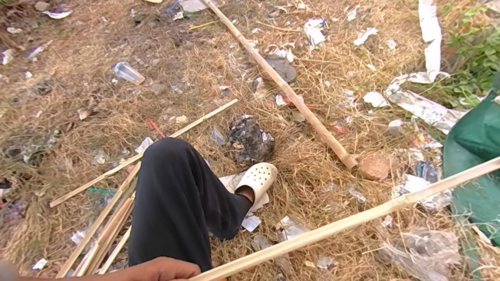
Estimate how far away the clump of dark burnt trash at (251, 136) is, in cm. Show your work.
Opposite edges: (231, 123), (268, 159)
Real size ≈ 22.0 cm
Size in pixels = √((268 - 231)² + (159 - 123)²) = 52 px
Focal length ≈ 220 px
Depth = focal length · real size / size in pixels = 220 · 22.0 / 52 = 93.1 cm
